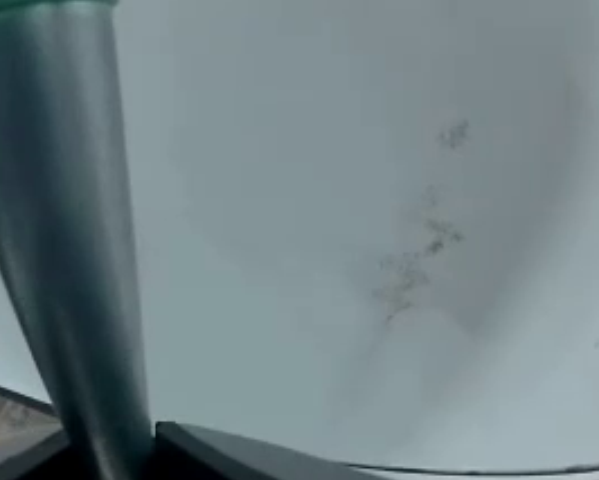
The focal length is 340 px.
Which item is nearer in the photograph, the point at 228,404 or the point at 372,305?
the point at 372,305

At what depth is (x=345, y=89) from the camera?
0.193 meters

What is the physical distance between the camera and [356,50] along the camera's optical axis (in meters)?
0.180

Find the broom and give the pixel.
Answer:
(50,188)

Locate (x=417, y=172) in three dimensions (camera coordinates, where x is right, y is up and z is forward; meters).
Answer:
(0.073, 0.040, 0.225)

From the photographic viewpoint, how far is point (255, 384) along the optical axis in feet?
1.229

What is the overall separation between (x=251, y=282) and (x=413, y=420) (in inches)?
11.24

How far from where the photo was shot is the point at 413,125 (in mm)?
206

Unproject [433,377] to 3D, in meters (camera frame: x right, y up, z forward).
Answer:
(0.140, -0.130, 0.352)

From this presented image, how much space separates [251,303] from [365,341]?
0.109m

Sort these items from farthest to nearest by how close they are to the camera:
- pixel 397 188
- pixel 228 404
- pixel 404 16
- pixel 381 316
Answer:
1. pixel 228 404
2. pixel 381 316
3. pixel 397 188
4. pixel 404 16

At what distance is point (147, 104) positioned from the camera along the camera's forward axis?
18.8cm

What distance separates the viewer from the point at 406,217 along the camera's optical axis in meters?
0.244

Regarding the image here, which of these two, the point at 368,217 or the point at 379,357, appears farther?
the point at 379,357

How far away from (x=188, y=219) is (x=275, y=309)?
0.364 ft

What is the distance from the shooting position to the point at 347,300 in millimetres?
289

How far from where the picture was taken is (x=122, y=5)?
0.497ft

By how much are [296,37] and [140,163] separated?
0.407ft
